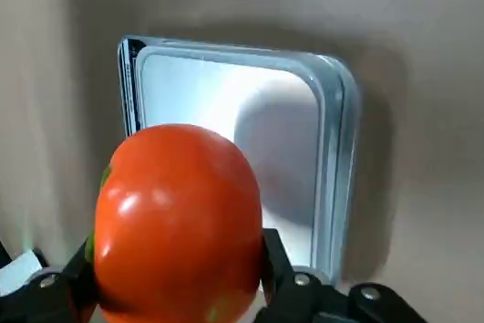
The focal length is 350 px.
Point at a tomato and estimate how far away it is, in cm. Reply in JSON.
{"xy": [178, 236], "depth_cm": 11.3}
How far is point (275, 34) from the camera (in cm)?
20.3
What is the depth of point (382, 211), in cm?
18.5
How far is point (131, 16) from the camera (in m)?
0.300
